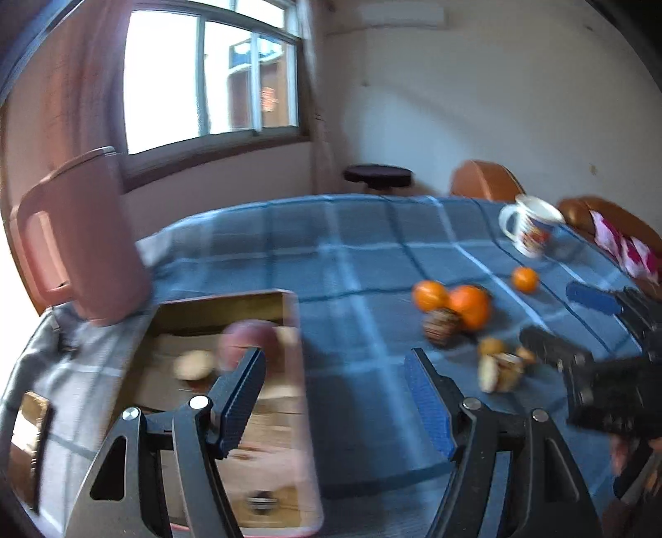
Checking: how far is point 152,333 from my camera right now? ~0.201 m
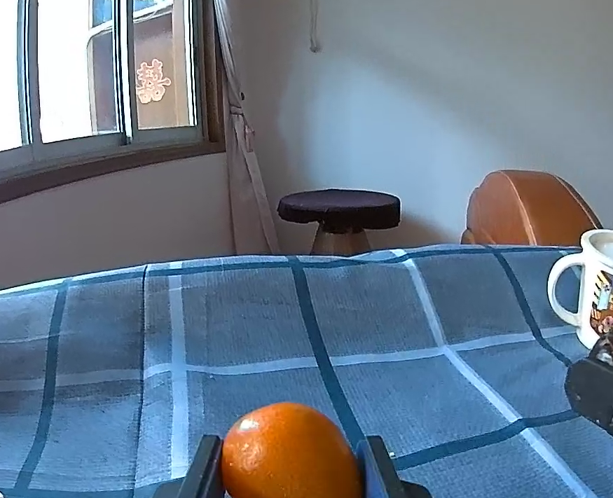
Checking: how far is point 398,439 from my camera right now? ~0.233 m
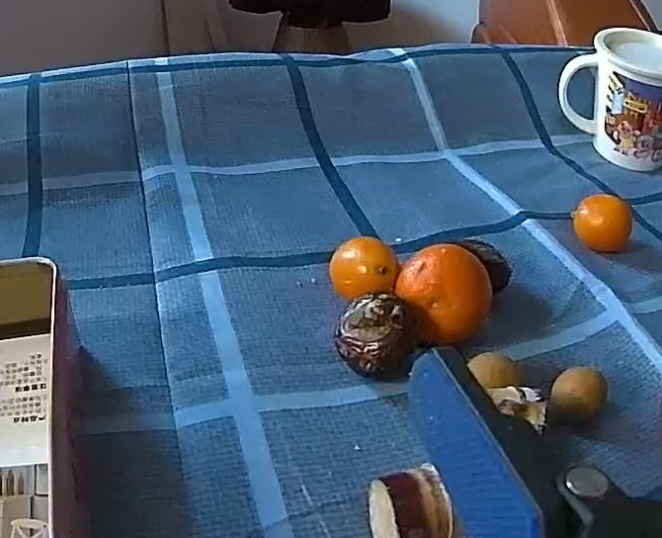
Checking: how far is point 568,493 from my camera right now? ~0.082 m
